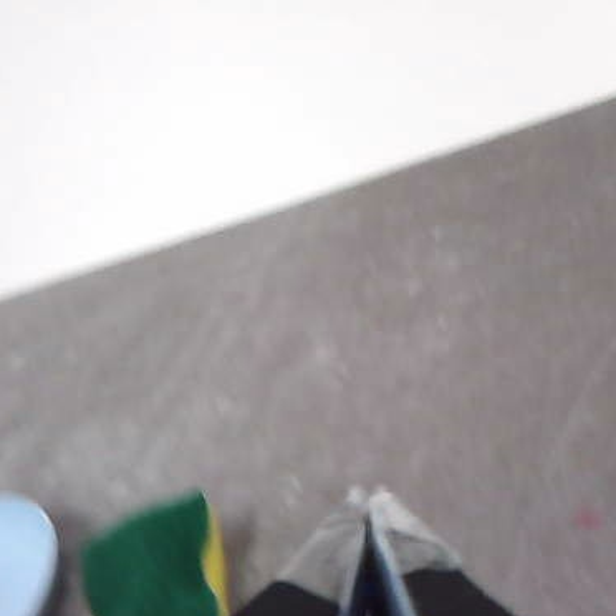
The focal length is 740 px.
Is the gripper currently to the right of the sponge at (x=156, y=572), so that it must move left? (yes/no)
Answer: yes
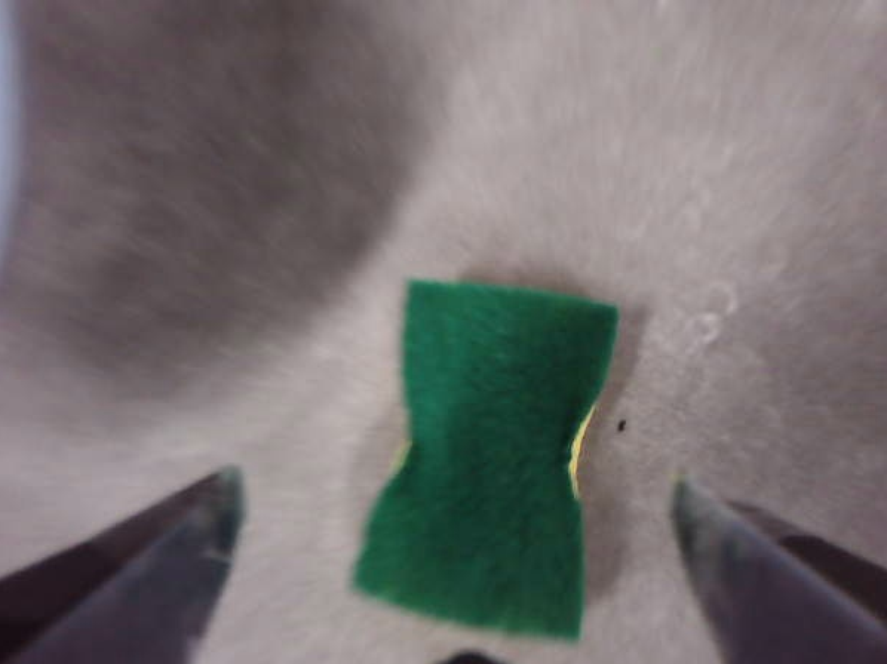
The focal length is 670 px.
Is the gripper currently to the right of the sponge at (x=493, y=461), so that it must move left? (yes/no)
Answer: no
